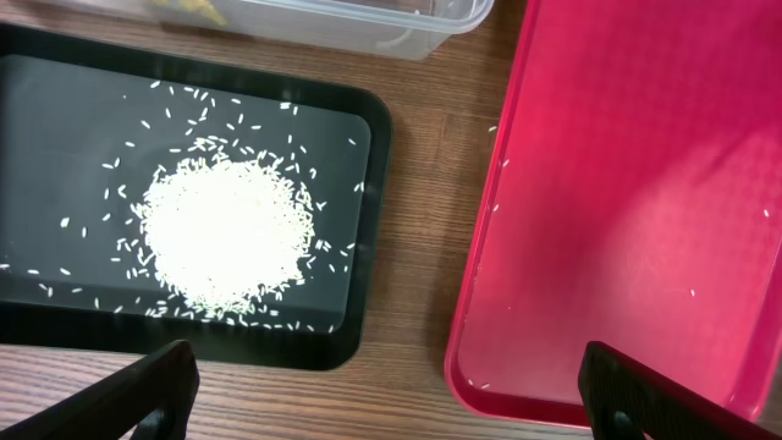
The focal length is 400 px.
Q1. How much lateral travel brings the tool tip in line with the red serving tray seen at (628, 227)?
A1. 19.7 centimeters to the right

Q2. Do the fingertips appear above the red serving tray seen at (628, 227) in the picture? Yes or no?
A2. no

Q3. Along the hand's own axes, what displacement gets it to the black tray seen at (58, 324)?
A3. 22.8 centimeters to the left, 11.0 centimeters down and 13.9 centimeters forward

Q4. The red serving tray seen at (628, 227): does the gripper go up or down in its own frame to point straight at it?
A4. down

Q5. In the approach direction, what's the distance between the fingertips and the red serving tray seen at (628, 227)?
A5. about 22.0 centimeters

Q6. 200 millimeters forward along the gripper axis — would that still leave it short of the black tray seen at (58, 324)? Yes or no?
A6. no

